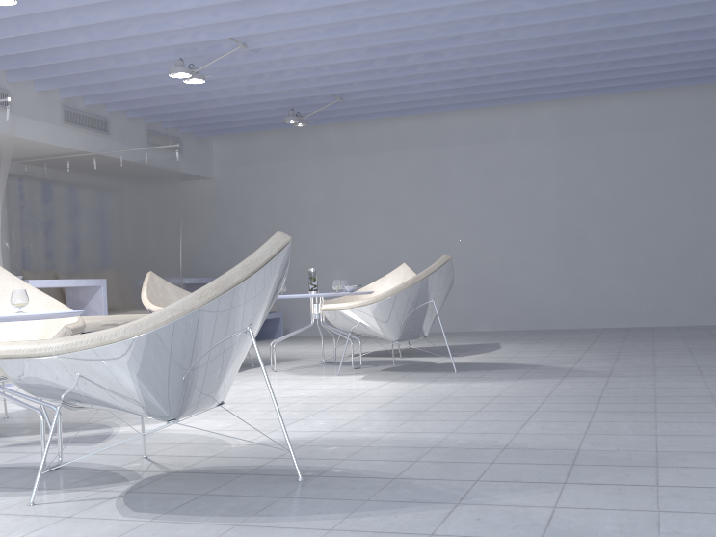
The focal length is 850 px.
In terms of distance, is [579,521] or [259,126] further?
[259,126]

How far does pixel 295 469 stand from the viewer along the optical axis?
2746 mm

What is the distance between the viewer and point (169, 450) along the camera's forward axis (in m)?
3.19

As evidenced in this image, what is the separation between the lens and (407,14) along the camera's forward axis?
20.5 feet

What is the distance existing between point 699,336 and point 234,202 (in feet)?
19.0

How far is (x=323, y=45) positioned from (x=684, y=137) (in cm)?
432

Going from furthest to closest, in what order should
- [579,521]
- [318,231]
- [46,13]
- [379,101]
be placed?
[318,231]
[379,101]
[46,13]
[579,521]

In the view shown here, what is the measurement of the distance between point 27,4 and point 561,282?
20.0 feet

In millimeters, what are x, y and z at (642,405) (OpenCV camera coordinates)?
(1251, 602, 3725)

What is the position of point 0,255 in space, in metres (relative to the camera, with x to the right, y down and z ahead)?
(-2.48, -0.09, 6.00)

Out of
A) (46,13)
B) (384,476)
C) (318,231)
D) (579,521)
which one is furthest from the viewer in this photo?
(318,231)

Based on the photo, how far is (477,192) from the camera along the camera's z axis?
9711mm

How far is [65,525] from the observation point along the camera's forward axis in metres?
2.21

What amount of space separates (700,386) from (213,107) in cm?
595

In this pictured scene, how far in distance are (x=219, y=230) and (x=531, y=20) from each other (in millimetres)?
5578

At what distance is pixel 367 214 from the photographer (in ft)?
33.3

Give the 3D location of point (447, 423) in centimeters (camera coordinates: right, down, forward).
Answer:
(37, 64, 349)

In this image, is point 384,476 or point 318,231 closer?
point 384,476

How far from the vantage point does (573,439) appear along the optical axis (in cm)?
303

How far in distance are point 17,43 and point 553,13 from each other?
4.01 metres

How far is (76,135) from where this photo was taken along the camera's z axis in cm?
828

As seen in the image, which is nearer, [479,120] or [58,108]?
[58,108]

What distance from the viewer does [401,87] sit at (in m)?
8.45
